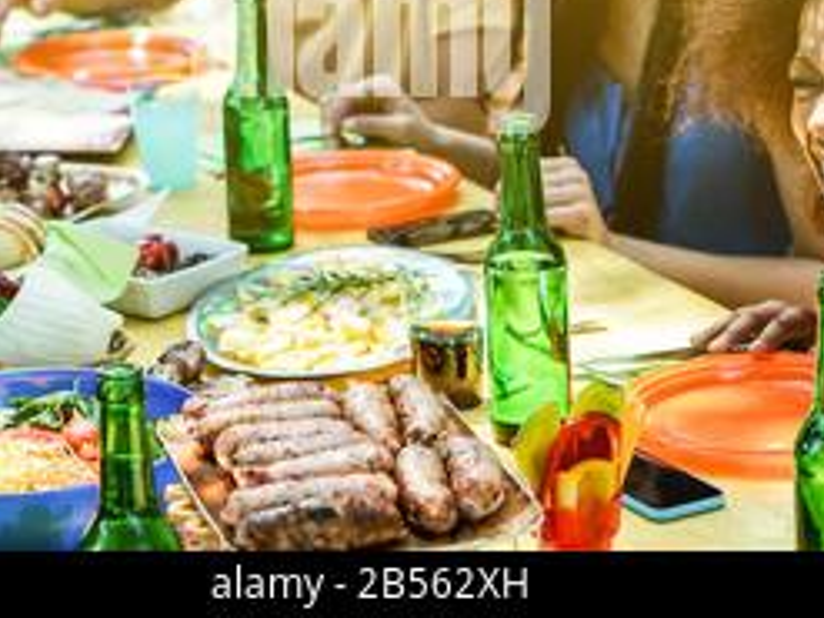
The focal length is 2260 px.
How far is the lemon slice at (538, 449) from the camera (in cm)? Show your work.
Edge pixels: (552, 406), (525, 483)
Actual size ~ 5.8 cm
Size in the image = sqrt((552 - 525)**2 + (483 - 406)**2) = 82 px
Distance = focal length * actual size / size in the image = 2260 * 5.8 / 82 = 159.9 cm
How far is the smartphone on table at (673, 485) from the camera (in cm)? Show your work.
Edge pixels: (628, 468), (724, 507)
Actual size ~ 7.9 cm
Size in the image = sqrt((724 - 628)**2 + (507 - 468)**2) = 104 px
Distance = focal length * actual size / size in the image = 2260 * 7.9 / 104 = 171.7 cm
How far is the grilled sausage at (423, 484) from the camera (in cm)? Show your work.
Edge pixels: (410, 444), (440, 536)
Actual size ~ 6.8 cm
Size in the image = sqrt((440 - 410)**2 + (536 - 444)**2) = 97 px
Distance = focal length * actual size / size in the image = 2260 * 6.8 / 97 = 158.4 cm
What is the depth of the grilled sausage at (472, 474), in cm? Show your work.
Edge pixels: (462, 434), (490, 520)
Actual size ~ 6.4 cm
Size in the image = sqrt((490 - 462)**2 + (520 - 434)**2) = 90 px
Distance = focal length * actual size / size in the image = 2260 * 6.4 / 90 = 160.7 cm
